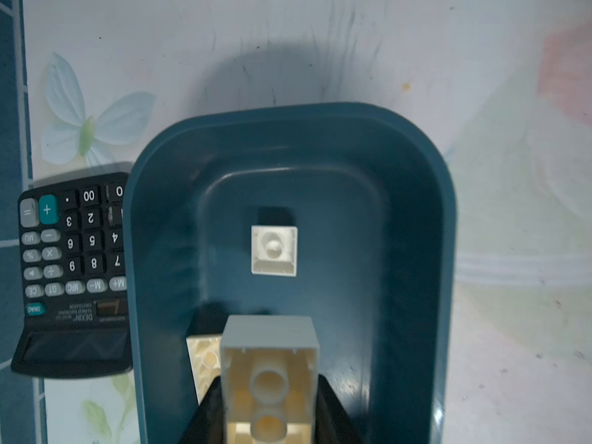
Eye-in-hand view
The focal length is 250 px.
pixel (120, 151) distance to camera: 19.6 centimetres.
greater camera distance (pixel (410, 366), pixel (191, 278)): Pixel (191, 278).
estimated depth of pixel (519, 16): 17.0 centimetres.
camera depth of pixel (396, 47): 17.6 centimetres.
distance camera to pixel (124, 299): 17.7 centimetres.
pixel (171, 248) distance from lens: 16.4 centimetres.
